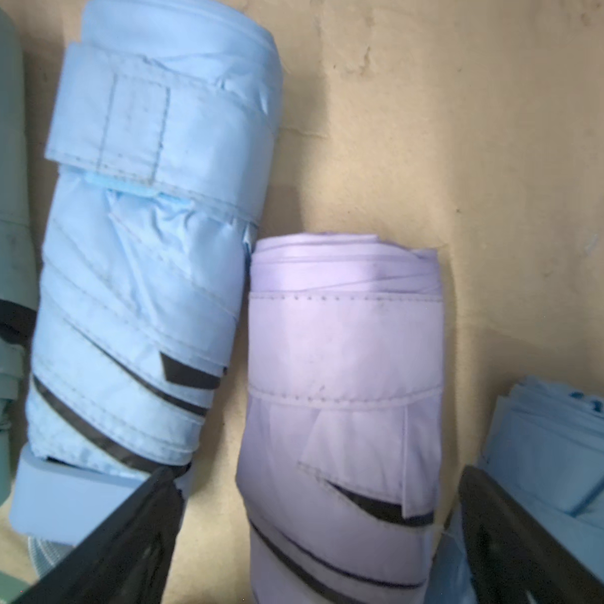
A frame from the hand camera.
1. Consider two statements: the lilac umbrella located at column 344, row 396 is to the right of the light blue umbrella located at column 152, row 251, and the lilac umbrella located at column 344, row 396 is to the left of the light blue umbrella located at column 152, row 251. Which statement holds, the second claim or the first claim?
The first claim
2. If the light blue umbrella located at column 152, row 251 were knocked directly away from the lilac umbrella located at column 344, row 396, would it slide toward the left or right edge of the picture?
Left
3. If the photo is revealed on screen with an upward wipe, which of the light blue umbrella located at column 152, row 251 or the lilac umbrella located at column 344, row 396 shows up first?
The lilac umbrella
